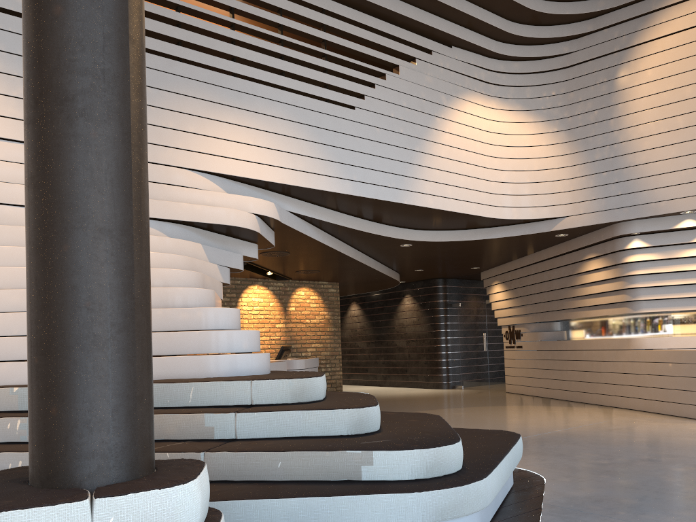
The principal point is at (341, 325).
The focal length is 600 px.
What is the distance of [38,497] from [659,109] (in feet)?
28.6

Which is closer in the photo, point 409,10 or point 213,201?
point 213,201

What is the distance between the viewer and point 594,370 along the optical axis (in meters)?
9.91

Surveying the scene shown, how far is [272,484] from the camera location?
3231 mm

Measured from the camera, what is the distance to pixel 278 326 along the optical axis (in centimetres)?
1221

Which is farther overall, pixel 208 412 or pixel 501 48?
pixel 501 48

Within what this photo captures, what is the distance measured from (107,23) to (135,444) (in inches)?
51.5

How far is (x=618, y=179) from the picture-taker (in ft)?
27.1

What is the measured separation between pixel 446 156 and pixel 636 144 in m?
2.58

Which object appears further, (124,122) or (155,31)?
(155,31)

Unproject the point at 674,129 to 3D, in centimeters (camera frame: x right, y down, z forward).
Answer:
(435, -256, 782)

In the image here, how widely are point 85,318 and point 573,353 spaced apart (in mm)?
9942

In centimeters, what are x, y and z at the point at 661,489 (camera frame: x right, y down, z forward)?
(229, 117, 428)

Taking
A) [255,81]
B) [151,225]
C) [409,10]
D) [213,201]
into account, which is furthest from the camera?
[409,10]

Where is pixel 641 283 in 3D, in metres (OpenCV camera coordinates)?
(4.31, -0.60, 8.60)

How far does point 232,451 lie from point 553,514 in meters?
2.04

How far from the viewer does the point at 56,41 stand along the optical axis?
1809 mm

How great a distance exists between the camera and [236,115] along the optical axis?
6162 millimetres

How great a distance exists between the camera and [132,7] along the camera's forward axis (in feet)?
6.36

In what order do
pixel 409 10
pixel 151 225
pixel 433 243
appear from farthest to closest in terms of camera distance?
pixel 433 243
pixel 409 10
pixel 151 225

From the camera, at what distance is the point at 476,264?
1237cm

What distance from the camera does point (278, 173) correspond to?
6.44 metres

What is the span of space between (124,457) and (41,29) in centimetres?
132
